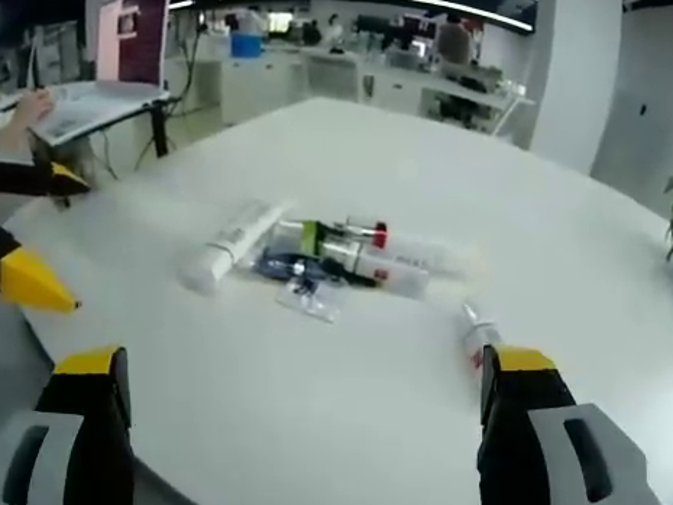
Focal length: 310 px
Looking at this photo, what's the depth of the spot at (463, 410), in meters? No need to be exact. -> 0.23m from the camera.
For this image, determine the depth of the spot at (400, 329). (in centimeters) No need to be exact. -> I'd say 30cm.
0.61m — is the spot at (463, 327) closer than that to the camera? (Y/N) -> Y
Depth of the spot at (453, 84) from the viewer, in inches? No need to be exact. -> I'd say 101in.
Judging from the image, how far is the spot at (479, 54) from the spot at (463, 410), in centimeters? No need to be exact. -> My estimate is 559cm.
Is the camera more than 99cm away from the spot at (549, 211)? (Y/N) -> N
